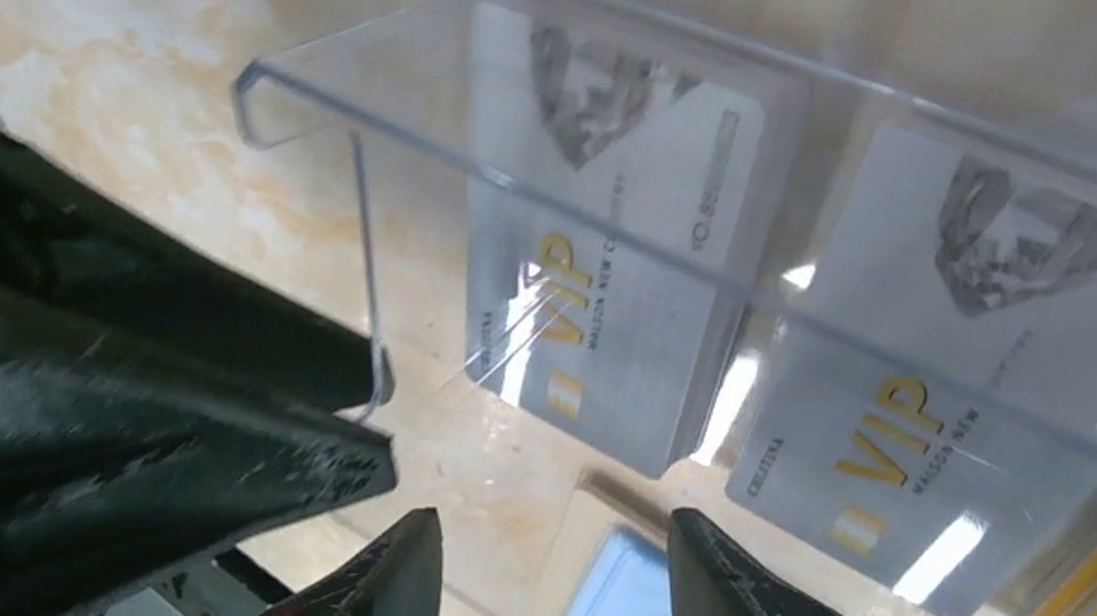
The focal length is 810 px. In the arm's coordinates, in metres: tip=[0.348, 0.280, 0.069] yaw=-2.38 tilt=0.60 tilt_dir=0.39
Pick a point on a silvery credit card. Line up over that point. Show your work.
Silvery credit card: at (1070, 299)
Going straight down, the gripper lands at: (642, 424)
Offset right in the picture ≈ 0.066 m
Offset up in the picture ≈ 0.046 m
Picture right, in the arm's axes = (cos(yaw), sin(yaw)) = (cos(-2.38), sin(-2.38)) = (-0.724, -0.690)
Picture up, in the arm's axes = (-sin(yaw), cos(yaw)) = (0.690, -0.724)
Move = offset right · picture right + offset up · picture up = 0.066 · (-0.724, -0.690) + 0.046 · (0.690, -0.724) = (-0.016, -0.079) m
Goal = tip + move = (0.348, 0.280) + (-0.016, -0.079) = (0.332, 0.201) m
Length of the move = √((-0.016)² + (-0.079)²) = 0.081 m
Lined up already (within 0.02 m)? 0.081 ≥ 0.02, so no
